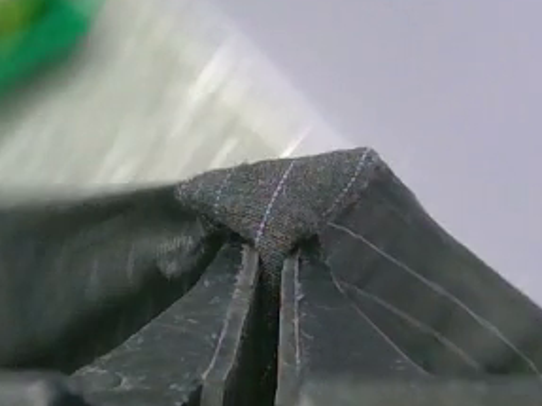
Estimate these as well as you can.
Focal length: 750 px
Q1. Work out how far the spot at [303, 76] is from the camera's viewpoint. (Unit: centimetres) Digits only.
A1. 72.0

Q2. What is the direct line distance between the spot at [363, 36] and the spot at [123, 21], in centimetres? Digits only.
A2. 26.7

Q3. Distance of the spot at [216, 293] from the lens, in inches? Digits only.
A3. 4.2

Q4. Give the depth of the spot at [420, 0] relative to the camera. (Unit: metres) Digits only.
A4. 0.565

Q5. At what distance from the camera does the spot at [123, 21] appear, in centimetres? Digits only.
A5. 75.7

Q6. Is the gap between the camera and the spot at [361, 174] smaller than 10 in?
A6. Yes.

